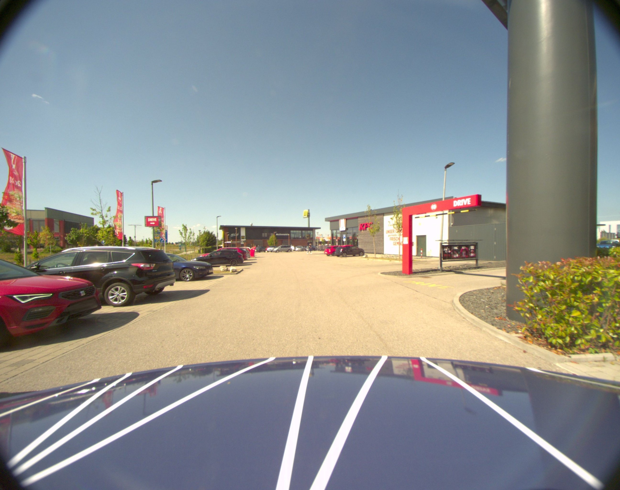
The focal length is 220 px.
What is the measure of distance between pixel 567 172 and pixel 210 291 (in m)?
10.3

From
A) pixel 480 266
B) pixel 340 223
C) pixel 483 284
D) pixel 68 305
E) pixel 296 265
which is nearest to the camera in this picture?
pixel 68 305

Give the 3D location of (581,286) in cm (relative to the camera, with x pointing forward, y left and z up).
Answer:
(271, -337, -49)

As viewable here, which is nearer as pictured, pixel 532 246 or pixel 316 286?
pixel 532 246

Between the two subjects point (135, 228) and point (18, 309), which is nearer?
point (18, 309)

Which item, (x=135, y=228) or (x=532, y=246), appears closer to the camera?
(x=532, y=246)

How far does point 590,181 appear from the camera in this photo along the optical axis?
3660 mm

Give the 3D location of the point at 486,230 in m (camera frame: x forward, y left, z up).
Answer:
(17.91, -14.43, 1.40)

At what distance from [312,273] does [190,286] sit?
6.55 meters

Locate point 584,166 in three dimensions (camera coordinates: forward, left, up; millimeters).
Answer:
(3710, -4647, 1378)

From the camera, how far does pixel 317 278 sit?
37.0ft

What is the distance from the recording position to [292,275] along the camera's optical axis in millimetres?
12696

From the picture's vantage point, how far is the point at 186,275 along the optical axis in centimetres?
1067

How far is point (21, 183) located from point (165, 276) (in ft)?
37.9

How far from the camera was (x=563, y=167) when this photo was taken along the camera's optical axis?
3863 millimetres

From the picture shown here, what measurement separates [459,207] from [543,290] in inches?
243

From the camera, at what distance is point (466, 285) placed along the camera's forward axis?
8358mm

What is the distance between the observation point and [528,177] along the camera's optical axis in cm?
414

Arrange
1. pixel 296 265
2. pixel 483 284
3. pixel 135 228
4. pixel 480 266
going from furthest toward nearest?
1. pixel 135 228
2. pixel 296 265
3. pixel 480 266
4. pixel 483 284

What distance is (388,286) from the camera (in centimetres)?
869

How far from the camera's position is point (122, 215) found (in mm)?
18580

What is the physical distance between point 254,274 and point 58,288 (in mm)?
9618

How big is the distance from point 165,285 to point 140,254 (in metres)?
1.16
